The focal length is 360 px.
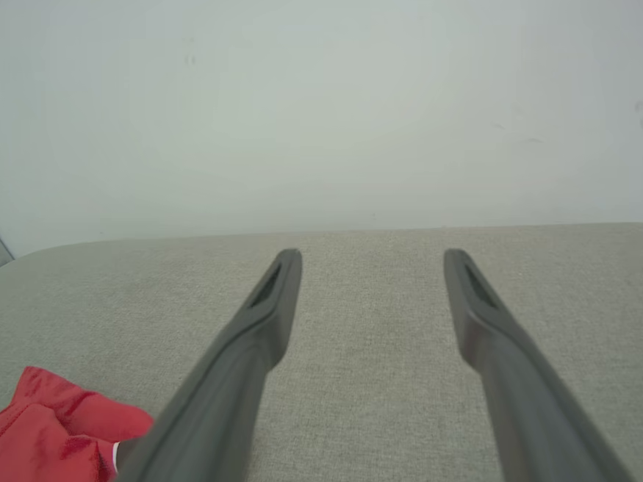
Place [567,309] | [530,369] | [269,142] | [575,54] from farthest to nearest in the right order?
1. [269,142]
2. [575,54]
3. [567,309]
4. [530,369]

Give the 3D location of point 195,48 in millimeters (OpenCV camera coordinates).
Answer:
(-208, -320, 619)

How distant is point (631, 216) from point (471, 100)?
357 millimetres

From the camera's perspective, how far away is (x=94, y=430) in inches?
11.14

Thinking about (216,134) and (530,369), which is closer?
(530,369)

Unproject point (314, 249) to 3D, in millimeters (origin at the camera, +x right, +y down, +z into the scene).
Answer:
(-9, 11, 494)

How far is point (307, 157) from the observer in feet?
2.181

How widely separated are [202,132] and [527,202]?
1.987ft

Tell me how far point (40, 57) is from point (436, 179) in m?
0.759

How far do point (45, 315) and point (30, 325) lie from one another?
1.8 centimetres

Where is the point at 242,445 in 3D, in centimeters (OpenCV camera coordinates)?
(-1.5, 3.8, 6.9)

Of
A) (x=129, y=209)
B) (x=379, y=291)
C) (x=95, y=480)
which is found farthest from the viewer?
(x=129, y=209)

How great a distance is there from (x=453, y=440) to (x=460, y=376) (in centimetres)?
5.2

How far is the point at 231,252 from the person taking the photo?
1.748ft

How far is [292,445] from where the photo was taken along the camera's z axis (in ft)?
0.828

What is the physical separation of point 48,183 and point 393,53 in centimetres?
80.1

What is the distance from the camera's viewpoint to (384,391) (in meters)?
0.272

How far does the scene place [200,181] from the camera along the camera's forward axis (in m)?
0.751

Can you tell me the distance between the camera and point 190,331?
0.382 m

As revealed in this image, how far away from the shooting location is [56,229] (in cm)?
93.8

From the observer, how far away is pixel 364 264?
1.420 ft

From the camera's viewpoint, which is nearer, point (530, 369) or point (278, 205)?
point (530, 369)
